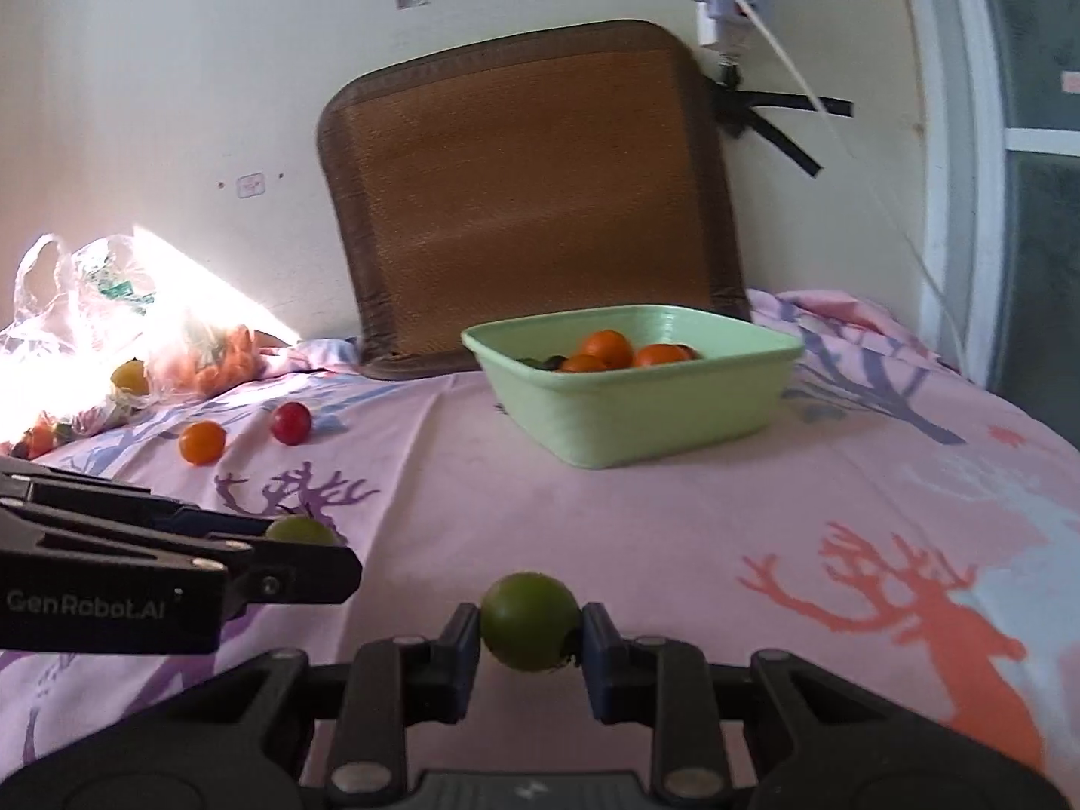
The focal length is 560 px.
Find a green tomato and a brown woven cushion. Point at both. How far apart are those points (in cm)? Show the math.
Green tomato: pixel (529, 614), depth ≈ 13.3 cm
Brown woven cushion: pixel (546, 171), depth ≈ 47.1 cm
Difference across the image ≈ 32.6 cm
Depth difference = 47.1 − 13.3 = 33.8 cm
Total distance = √(difference across the image² + depth difference²) = √(32.6² + 33.8²) = 47.0 cm
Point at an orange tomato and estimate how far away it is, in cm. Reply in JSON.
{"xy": [202, 444], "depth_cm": 32.8}
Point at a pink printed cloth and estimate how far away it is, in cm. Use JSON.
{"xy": [910, 535], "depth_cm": 20.5}
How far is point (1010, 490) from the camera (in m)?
0.22
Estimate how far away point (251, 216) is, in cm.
50.9
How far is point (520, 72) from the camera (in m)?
0.42
